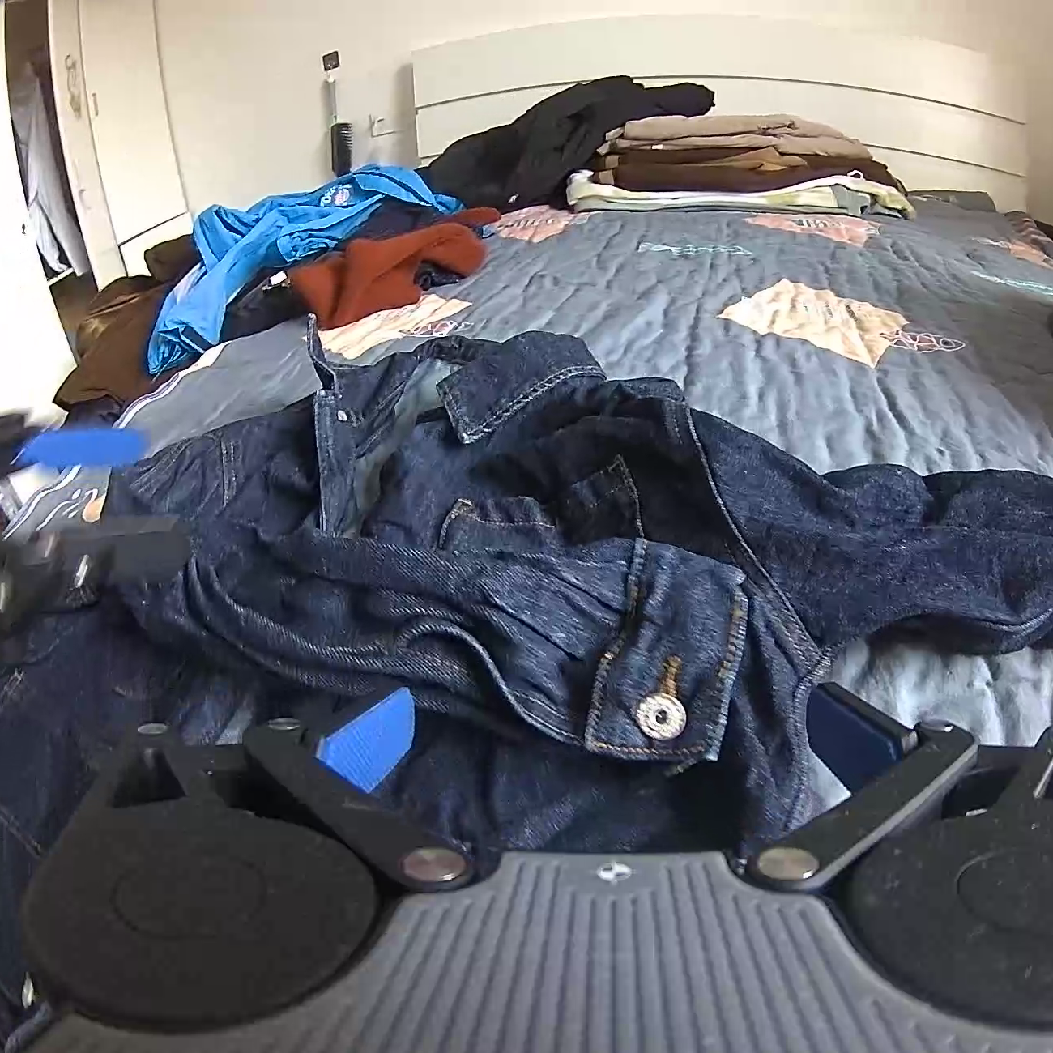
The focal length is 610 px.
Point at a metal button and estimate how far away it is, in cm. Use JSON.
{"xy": [657, 717], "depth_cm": 20.3}
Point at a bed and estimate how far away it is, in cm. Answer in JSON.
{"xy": [780, 381], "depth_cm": 48.9}
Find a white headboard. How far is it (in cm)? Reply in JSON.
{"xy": [698, 57], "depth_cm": 111.2}
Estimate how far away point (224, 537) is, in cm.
25.3
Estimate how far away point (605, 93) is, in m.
1.00
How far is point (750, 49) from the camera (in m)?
1.07
